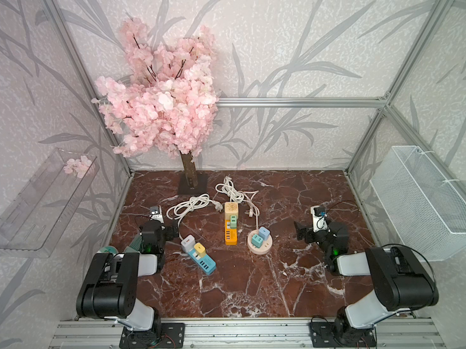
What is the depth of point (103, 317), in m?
0.452
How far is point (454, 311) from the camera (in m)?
0.706
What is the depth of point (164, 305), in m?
0.811
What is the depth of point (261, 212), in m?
1.063
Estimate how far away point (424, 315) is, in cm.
81.0
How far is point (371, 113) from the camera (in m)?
1.027
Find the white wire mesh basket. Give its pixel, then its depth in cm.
(436, 226), 61.7 cm
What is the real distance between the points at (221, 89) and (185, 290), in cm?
78.7
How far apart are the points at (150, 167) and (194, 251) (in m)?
0.590
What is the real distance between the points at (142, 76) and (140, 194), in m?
0.532
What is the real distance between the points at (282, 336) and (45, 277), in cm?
77.7
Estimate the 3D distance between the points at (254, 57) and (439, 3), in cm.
57.5
